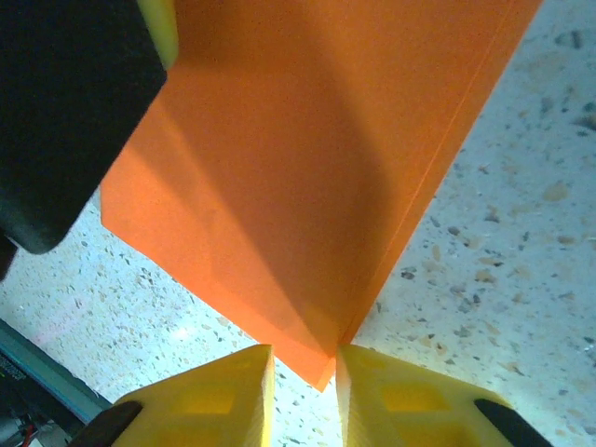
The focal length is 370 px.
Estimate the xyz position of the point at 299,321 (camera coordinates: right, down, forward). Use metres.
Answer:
(0.000, 0.026, 0.099)

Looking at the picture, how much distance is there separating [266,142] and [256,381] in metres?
0.051

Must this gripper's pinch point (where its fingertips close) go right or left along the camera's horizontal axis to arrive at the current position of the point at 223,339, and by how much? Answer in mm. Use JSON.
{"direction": "left", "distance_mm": 27}

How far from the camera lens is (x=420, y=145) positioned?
66mm

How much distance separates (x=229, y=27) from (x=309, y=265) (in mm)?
57

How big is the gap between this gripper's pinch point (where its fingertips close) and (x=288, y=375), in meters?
0.021

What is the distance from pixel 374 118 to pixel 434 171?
0.015m

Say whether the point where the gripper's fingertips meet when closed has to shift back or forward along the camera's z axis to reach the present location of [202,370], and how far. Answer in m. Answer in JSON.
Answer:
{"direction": "back", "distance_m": 0.017}

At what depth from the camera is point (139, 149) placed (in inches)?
4.27

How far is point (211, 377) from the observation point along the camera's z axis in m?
0.073

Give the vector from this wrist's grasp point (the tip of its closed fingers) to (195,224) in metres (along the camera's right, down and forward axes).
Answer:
(-0.032, -0.035, 0.015)

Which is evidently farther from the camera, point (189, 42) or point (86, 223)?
point (86, 223)

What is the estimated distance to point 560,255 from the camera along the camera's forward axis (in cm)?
6.0

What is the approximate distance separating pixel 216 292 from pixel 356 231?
55mm

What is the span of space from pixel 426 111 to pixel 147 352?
149 millimetres

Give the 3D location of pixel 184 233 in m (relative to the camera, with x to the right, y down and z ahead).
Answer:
(-0.035, 0.002, 0.112)

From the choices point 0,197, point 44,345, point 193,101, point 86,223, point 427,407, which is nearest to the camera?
point 0,197

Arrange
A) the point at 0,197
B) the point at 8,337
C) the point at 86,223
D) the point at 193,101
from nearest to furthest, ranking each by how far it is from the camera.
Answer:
the point at 0,197 < the point at 193,101 < the point at 86,223 < the point at 8,337

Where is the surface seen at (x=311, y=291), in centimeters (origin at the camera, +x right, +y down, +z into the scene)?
(0.3, 1.6, 9.3)

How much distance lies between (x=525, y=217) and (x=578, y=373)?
31 mm

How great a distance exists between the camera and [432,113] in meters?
0.063

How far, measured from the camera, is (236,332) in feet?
0.384

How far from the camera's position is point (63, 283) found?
0.181 meters

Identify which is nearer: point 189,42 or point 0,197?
point 0,197

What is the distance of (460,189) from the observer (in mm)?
65

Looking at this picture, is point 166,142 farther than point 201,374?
Yes

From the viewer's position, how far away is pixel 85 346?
198 millimetres
